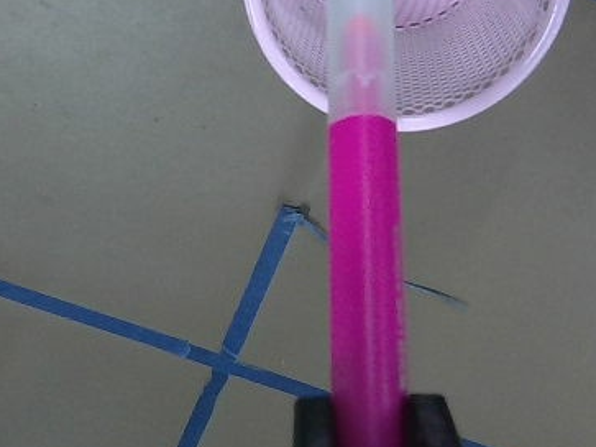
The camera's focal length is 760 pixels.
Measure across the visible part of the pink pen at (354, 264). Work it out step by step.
Real size ≈ 1.4 cm
Edge pixels: (330, 266), (399, 263)
Size in the image = sqrt((399 - 330)^2 + (266 - 263)^2) = 69 px
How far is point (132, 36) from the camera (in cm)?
32.0
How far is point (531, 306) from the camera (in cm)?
36.7
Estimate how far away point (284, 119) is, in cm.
33.3
